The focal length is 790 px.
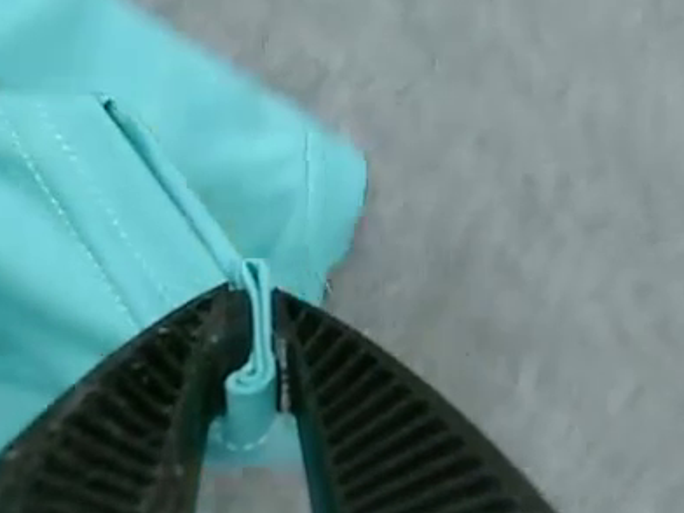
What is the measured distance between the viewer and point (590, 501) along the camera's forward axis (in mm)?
361

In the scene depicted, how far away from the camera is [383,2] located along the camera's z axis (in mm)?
323

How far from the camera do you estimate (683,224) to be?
1.315 feet

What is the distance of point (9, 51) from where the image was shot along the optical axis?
23.5 centimetres

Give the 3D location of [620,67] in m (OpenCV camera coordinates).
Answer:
(0.135, -0.092, 0.386)

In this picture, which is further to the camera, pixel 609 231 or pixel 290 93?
pixel 609 231

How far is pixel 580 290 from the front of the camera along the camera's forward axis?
0.37 metres

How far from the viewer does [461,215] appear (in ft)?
1.10

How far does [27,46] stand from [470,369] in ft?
0.68

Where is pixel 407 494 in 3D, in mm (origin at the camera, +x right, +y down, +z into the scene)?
(7, 27, 93)

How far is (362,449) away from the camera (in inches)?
3.89

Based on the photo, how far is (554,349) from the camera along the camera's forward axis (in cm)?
35.5

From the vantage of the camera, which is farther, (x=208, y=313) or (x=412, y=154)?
(x=412, y=154)

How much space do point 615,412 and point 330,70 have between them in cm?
20.2

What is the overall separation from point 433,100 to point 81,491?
0.27 m

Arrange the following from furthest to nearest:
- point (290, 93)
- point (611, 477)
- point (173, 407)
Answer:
point (611, 477) > point (290, 93) > point (173, 407)

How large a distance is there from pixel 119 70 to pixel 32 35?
2.8 centimetres

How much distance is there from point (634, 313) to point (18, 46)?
292mm

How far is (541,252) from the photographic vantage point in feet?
1.17

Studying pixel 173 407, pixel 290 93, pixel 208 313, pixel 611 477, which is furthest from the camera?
pixel 611 477

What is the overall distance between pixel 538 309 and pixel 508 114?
87 millimetres

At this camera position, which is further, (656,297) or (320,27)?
(656,297)

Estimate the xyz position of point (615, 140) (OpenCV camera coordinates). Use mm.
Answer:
(131, -56, 382)
